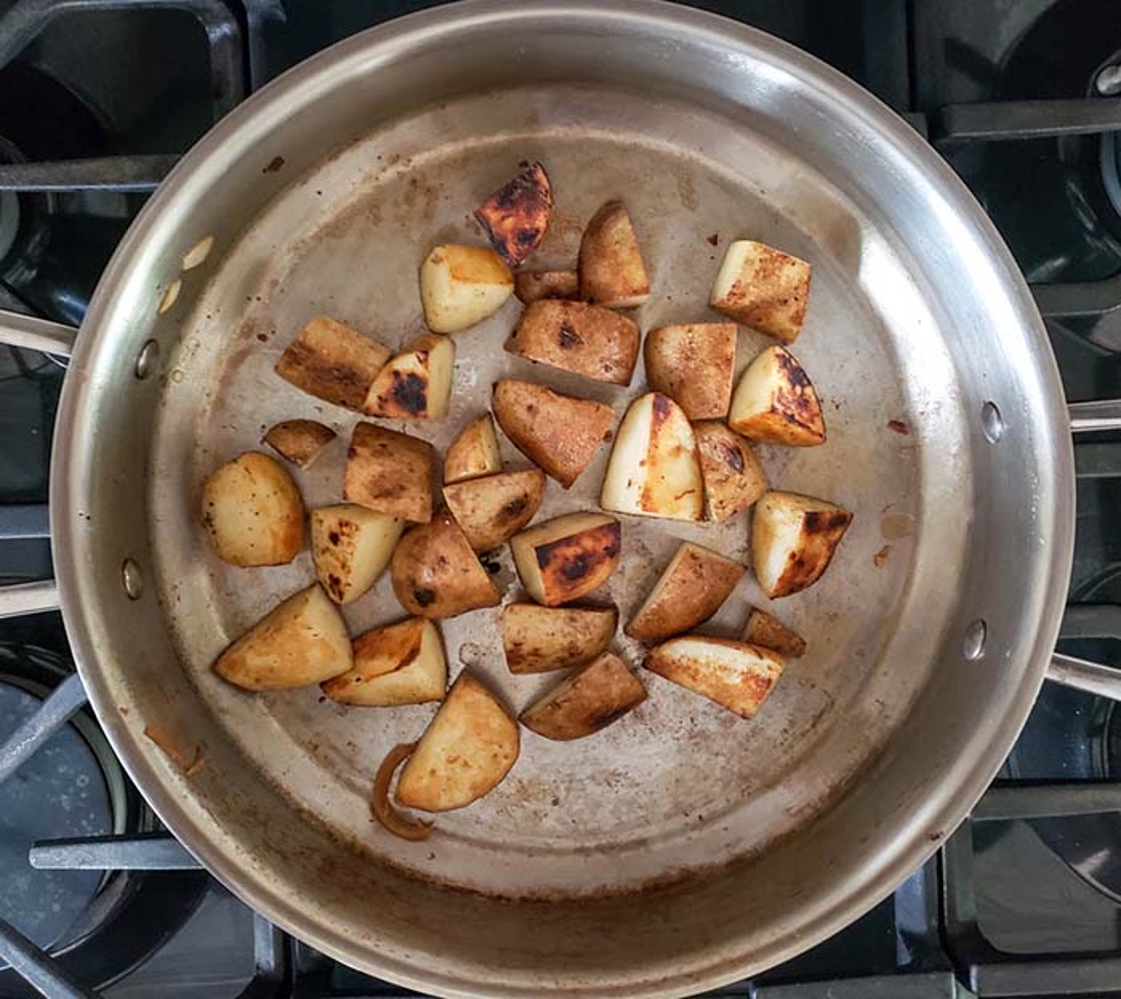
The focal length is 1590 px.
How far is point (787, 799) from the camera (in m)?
0.500
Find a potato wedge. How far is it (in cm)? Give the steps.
Location: (460, 751)
Edges: (421, 809), (495, 698)
Apparent span = √((495 − 421)² + (809 − 698)²) = 133 px
Real span ≈ 4.0 cm
Depth = focal length × real span / apparent span = 1590 × 4.0 / 133 = 47.8 cm
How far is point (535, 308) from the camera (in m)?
0.475
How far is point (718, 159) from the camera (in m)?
0.497
